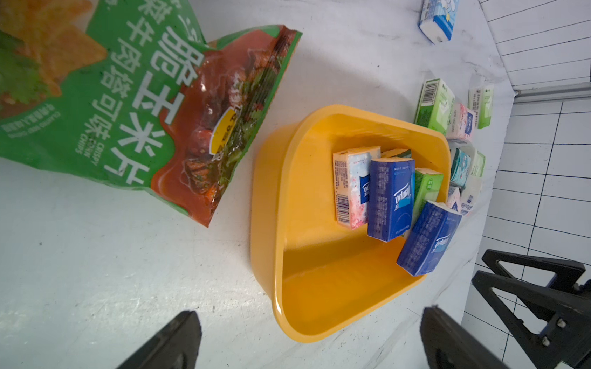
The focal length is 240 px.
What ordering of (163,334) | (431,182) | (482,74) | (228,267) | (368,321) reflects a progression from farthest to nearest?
(482,74) → (368,321) → (431,182) → (228,267) → (163,334)

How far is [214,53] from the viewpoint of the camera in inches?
4.17

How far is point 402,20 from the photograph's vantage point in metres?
0.287

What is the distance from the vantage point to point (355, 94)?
0.257 meters

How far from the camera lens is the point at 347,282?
0.809ft

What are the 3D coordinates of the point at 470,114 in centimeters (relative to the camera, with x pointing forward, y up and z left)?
(38.9, 11.1, -29.6)

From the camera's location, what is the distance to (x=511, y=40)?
1.600 feet

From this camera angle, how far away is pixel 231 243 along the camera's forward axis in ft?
0.644

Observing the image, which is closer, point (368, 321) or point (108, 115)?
point (108, 115)

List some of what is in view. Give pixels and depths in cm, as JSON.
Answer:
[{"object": "green snack bag", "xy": [119, 83], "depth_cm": 10.1}]

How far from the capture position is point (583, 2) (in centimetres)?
38.3

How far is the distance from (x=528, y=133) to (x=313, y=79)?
0.760m

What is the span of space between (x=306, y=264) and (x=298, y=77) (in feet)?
0.564

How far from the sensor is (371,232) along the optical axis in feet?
0.778

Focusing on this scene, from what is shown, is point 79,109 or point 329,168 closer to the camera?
point 79,109

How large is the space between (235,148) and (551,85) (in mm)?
850

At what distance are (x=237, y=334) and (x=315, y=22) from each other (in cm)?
27.1

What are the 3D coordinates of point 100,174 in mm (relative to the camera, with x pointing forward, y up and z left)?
(118, 4, 94)
